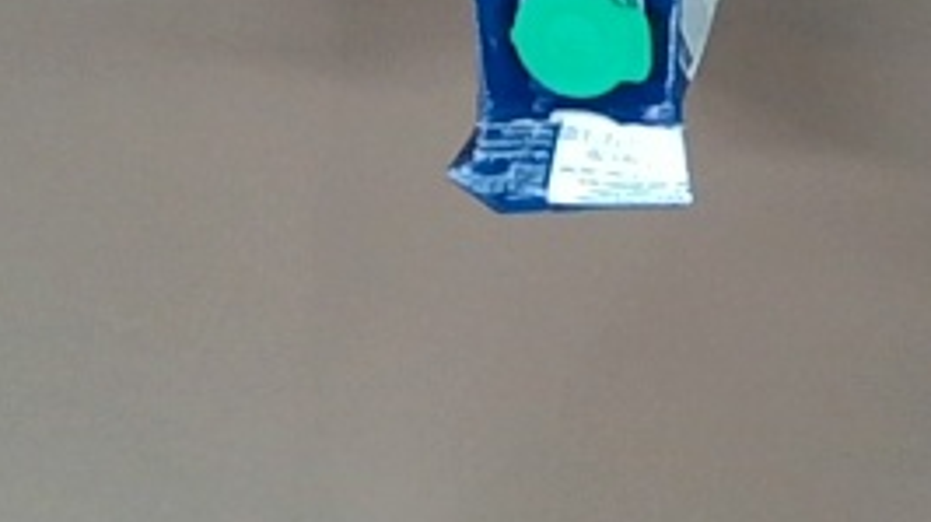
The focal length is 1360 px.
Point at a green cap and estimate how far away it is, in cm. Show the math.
Pixel: (579, 29)
Edges: (512, 28), (649, 28)
Apparent span = 649 − 512 = 137 px
True span ≈ 3.4 cm
Depth = focal length × true span ÷ apparent span = 1360 × 3.4 ÷ 137 = 33.8 cm
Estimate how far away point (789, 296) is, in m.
0.560
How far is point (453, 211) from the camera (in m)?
0.568
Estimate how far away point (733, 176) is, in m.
0.546
